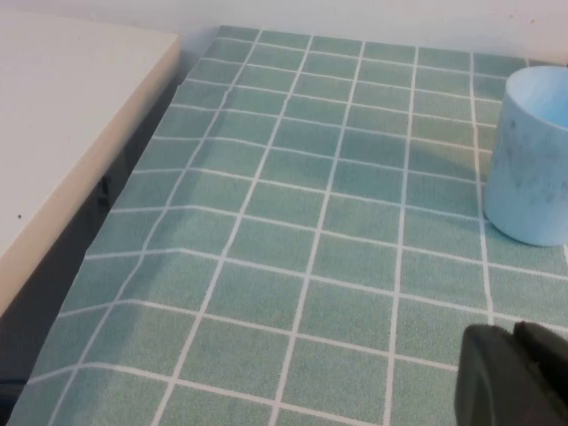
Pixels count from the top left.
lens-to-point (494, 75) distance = 57.7 cm
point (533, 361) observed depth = 9.7 cm
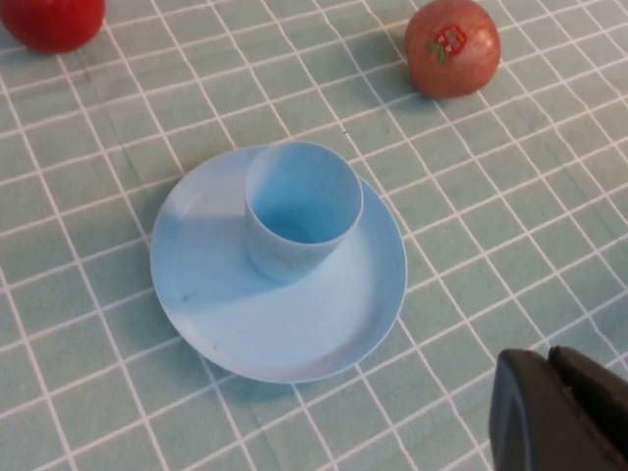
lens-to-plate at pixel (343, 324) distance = 42.8 cm
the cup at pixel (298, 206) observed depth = 43.3 cm
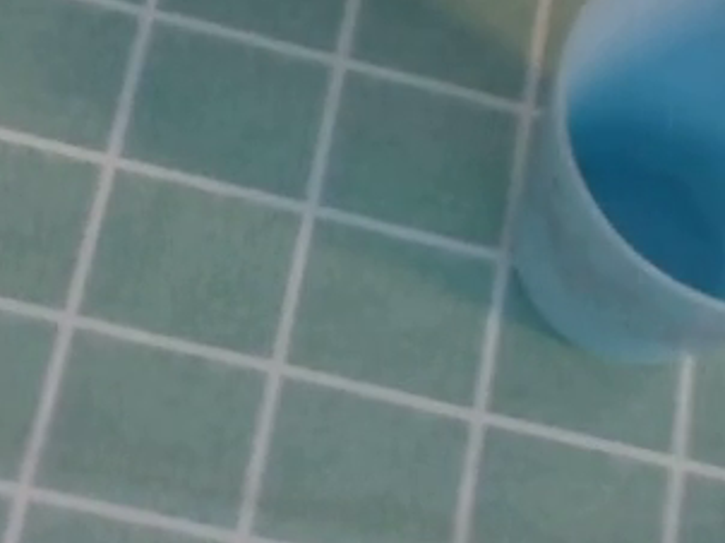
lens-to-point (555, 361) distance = 37.3 cm
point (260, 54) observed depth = 39.5 cm
